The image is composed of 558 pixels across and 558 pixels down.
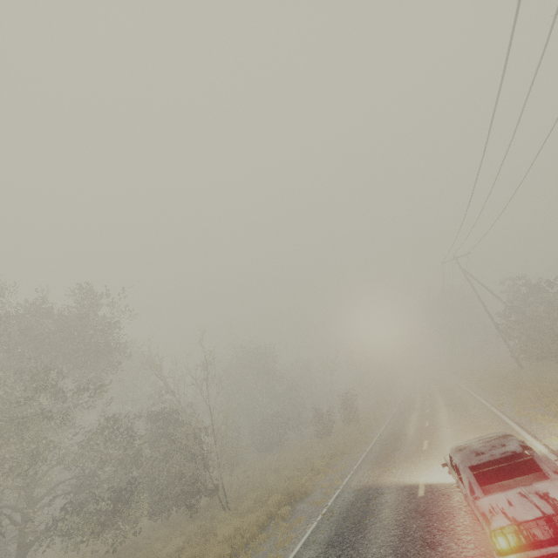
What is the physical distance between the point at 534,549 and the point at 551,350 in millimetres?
25122

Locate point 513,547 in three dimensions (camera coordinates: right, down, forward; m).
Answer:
(3.44, 3.94, 4.10)

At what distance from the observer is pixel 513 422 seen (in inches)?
476

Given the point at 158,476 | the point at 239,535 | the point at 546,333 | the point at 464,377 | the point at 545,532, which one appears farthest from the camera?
the point at 464,377

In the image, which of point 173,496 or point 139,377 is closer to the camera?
point 173,496

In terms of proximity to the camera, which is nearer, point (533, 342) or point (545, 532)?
point (545, 532)

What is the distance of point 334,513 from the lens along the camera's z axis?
9.34m

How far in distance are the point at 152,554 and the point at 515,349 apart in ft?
98.4

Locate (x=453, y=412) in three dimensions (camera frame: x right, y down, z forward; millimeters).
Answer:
(11063, 8469, 17656)

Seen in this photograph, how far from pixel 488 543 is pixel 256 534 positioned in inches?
327

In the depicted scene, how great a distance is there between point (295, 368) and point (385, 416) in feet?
98.1

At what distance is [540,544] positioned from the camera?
4020mm

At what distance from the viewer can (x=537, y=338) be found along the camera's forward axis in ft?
74.0

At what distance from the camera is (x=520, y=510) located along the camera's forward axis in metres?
4.38

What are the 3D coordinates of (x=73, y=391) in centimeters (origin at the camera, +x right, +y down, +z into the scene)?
(-936, 515, 1272)

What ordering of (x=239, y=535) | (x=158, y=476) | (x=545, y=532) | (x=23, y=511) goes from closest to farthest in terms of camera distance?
(x=545, y=532)
(x=239, y=535)
(x=23, y=511)
(x=158, y=476)

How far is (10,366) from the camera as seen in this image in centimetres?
1345

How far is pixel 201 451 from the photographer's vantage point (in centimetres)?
1659

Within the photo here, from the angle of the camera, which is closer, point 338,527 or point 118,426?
point 338,527

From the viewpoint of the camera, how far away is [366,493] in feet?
32.4
